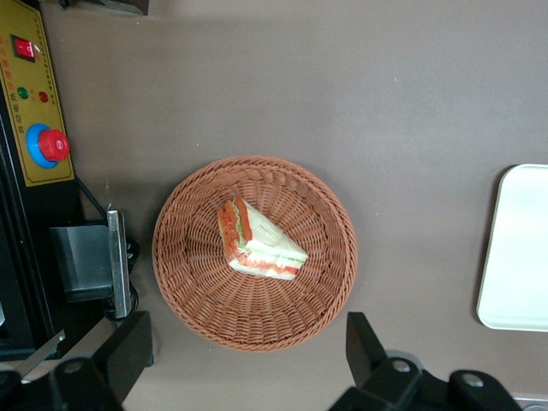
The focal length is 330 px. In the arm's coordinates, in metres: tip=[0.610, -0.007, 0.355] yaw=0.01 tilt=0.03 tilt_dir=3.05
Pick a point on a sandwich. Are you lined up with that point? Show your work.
Sandwich: at (258, 247)
Spot straight below the gripper: (274, 208)
Offset right in the image ≈ -0.016 m
Offset up in the image ≈ -0.032 m
Image right, in the arm's axes = (cos(yaw), sin(yaw)) = (cos(0.01), sin(0.01)) = (1.000, 0.010)
Image up, in the arm's axes = (-sin(yaw), cos(yaw)) = (-0.010, 1.000)
Move = offset right × image right + offset up × image up = -0.016 × (1.000, 0.010) + (-0.032) × (-0.010, 1.000) = (-0.016, -0.032) m
New position = tip + move = (0.610, -0.007) + (-0.016, -0.032) = (0.594, -0.039) m
Distance to move = √((-0.016)² + (-0.032)²) = 0.036 m
Lined up (within 0.02 m)? 0.036 ≥ 0.02, so no
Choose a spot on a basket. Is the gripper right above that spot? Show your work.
Basket: at (242, 312)
Spot straight below the gripper: (274, 208)
Offset right in the image ≈ -0.053 m
Offset up in the image ≈ -0.167 m
Image right, in the arm's axes = (cos(yaw), sin(yaw)) = (cos(0.01), sin(0.01)) = (1.000, 0.010)
Image up, in the arm's axes = (-sin(yaw), cos(yaw)) = (-0.010, 1.000)
Move = offset right × image right + offset up × image up = -0.053 × (1.000, 0.010) + (-0.167) × (-0.010, 1.000) = (-0.051, -0.168) m
New position = tip + move = (0.610, -0.007) + (-0.051, -0.168) = (0.559, -0.175) m
Distance to move = √((-0.051)² + (-0.168)²) = 0.176 m
Lined up (within 0.02 m)? 0.176 ≥ 0.02, so no
